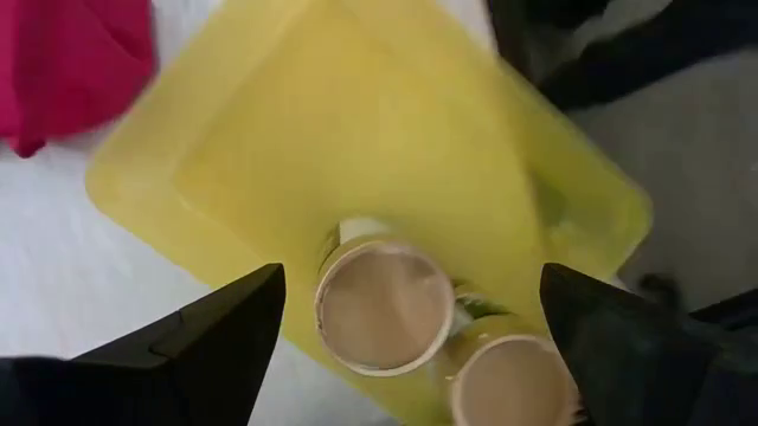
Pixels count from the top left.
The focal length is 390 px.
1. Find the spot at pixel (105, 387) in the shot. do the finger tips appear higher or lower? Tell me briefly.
In the shot, the finger tips appear higher than the spot at pixel (105, 387).
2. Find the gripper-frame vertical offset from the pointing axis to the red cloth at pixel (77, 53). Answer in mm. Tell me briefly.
Move 68 mm up.
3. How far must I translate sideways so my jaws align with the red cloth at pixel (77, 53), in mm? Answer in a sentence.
The lateral shift required before the jaws line up with the red cloth at pixel (77, 53) is 172 mm to the left.
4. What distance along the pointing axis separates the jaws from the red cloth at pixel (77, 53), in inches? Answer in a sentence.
Only counting the approach direction, the red cloth at pixel (77, 53) is forward of the fingertip plane by 4.8 in.
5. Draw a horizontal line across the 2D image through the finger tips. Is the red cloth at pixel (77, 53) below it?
No.
